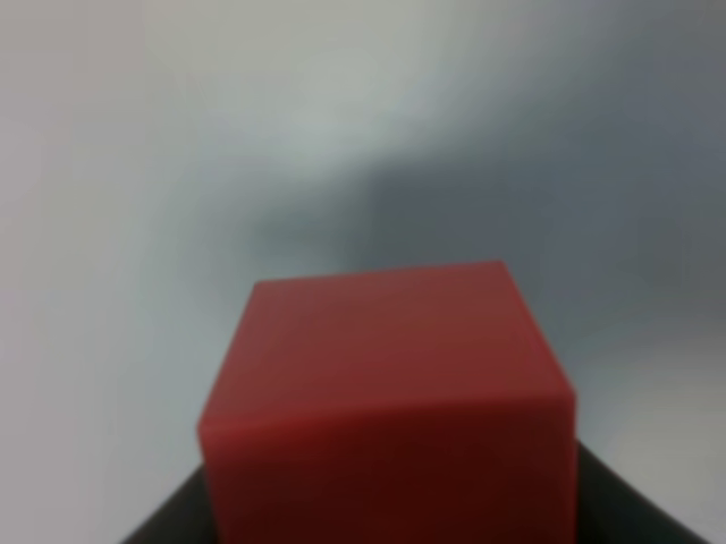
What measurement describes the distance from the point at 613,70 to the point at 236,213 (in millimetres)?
98

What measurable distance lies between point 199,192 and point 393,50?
61 millimetres

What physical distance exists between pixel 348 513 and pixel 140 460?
3.2cm

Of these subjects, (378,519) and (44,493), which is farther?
(44,493)

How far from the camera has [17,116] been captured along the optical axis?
179mm

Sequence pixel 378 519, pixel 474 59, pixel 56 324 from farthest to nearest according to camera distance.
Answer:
pixel 56 324, pixel 474 59, pixel 378 519

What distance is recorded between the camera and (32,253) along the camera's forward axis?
18.9 cm

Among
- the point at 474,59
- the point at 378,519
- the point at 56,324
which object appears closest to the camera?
the point at 378,519

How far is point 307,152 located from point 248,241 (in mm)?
29

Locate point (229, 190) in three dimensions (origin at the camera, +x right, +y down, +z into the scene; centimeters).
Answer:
(-3.5, -2.1, 18.0)

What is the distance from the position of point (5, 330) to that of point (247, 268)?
73 mm

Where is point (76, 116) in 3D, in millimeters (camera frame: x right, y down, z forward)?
(-74, -40, 178)

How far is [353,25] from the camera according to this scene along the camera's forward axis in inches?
6.52

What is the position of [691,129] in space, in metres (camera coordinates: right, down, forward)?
(0.075, -0.033, 0.161)

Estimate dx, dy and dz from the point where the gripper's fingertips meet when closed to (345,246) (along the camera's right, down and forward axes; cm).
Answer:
(-0.8, -3.7, 6.1)

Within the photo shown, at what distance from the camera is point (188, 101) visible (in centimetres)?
17.4

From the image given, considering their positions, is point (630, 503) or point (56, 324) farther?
point (56, 324)

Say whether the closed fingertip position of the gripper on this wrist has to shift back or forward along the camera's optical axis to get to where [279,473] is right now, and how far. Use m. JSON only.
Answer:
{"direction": "back", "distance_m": 0.033}

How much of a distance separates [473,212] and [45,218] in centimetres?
11.3

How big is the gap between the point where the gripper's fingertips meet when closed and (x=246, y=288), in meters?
0.08

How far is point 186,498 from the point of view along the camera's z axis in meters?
0.11

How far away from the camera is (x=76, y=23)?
171mm

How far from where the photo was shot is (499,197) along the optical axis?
17.3 centimetres

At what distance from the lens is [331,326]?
10.5 cm

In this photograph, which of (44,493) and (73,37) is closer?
(73,37)

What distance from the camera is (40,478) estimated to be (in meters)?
0.21

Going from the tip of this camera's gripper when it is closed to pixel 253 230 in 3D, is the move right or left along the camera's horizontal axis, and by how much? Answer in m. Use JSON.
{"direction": "left", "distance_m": 0.032}
